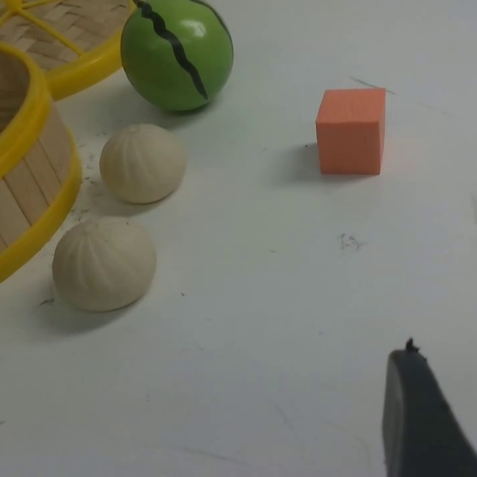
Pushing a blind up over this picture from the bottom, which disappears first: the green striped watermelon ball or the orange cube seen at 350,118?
the orange cube
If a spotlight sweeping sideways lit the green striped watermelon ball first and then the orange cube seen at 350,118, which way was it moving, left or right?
right
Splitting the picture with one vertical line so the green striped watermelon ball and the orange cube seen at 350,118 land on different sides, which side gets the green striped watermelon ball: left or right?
left
